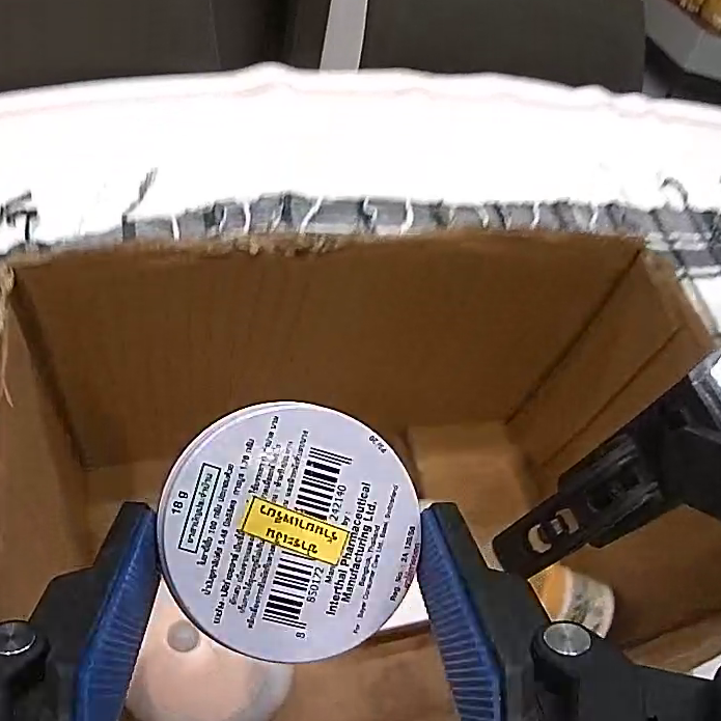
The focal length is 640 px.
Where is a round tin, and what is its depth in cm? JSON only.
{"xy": [287, 530], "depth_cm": 11.0}
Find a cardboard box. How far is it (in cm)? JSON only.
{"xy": [296, 317], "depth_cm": 21.8}
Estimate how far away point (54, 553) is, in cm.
18.7
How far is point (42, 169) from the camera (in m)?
0.416
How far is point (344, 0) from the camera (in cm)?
127.4
